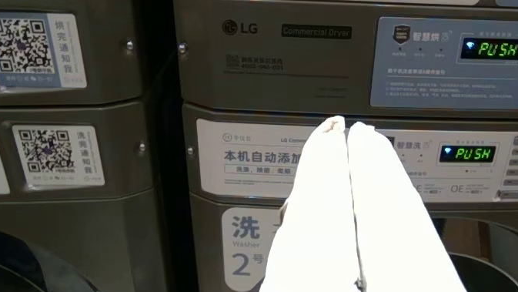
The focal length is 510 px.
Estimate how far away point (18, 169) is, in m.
0.632
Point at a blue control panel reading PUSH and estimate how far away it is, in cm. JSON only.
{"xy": [462, 65], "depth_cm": 57.2}
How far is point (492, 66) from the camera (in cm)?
57.4
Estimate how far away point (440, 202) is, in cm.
66.6
